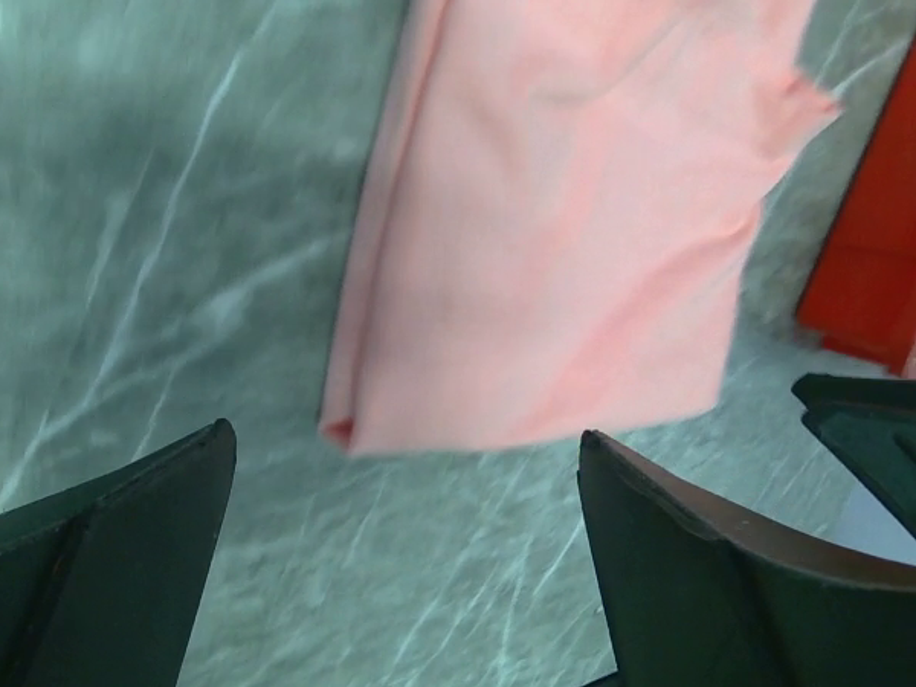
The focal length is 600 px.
After going 9.5 inches forward, am I still short of the fabric seen at (577, 159)? No.
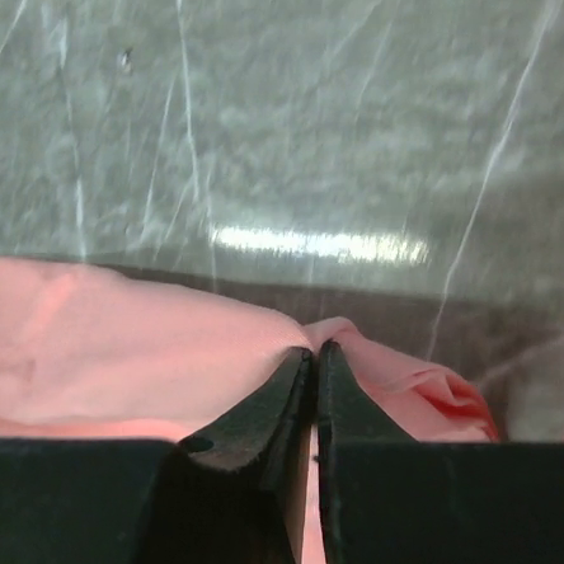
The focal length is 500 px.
After going 8 inches forward, am I still short of the cloth seen at (38, 349)? No.
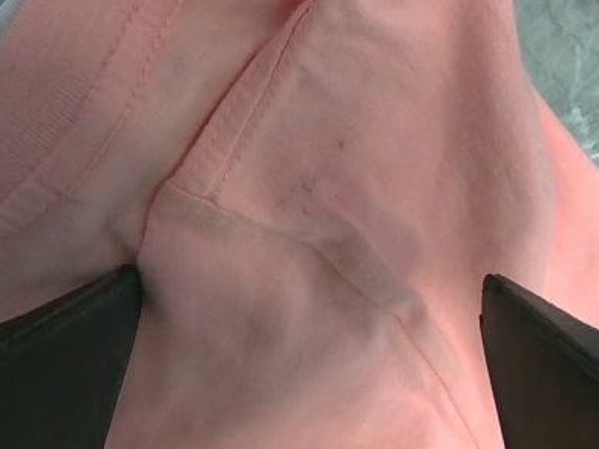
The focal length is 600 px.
After going 2 inches forward, am I still short of the cloth seen at (256, 94)? No.
